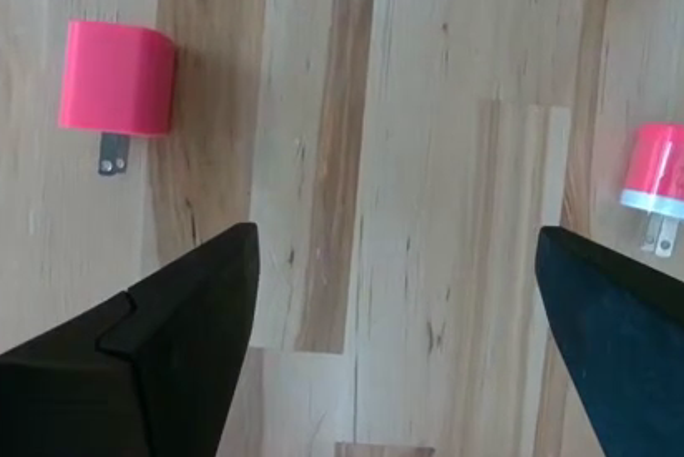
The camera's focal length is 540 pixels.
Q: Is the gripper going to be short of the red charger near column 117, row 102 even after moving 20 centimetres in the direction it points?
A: No.
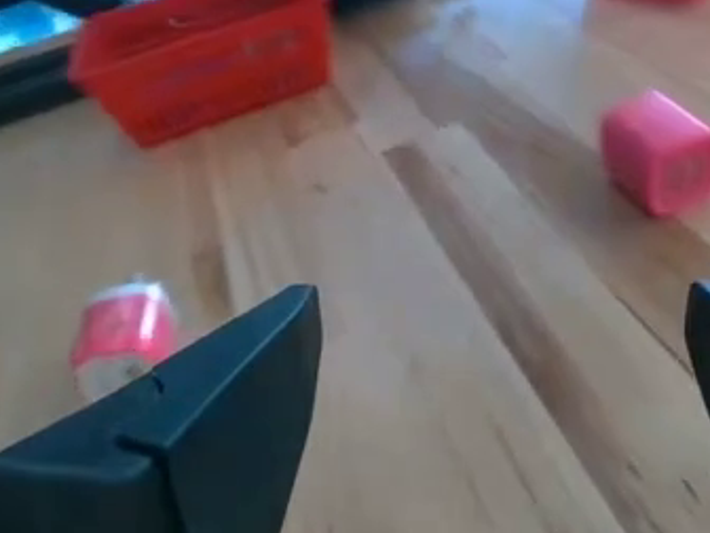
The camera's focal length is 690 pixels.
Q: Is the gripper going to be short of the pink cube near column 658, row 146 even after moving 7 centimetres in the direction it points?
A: Yes.
